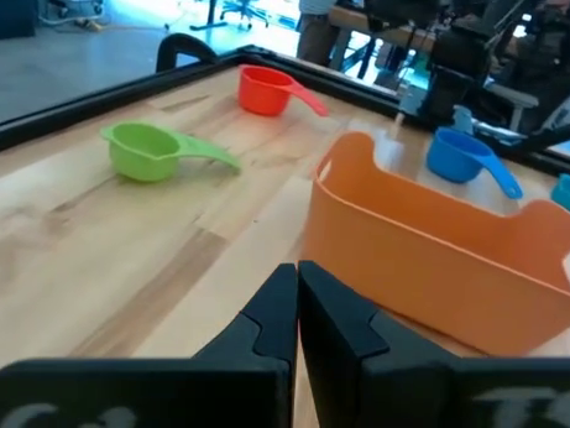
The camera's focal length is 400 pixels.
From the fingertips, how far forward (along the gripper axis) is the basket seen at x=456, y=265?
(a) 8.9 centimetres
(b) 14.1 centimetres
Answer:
(b)
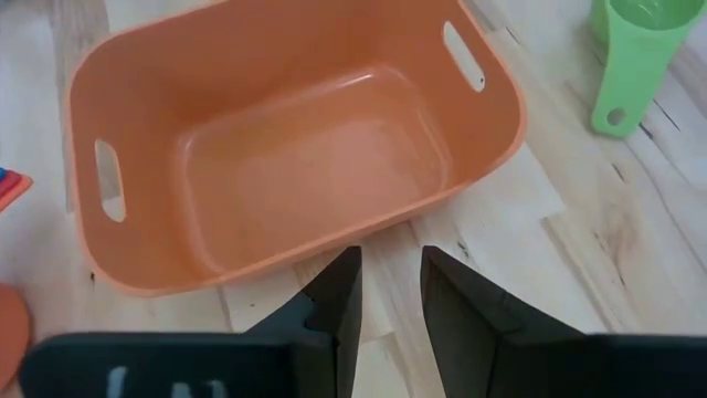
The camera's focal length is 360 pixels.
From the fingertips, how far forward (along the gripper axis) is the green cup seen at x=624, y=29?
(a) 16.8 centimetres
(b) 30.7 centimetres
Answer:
(a)
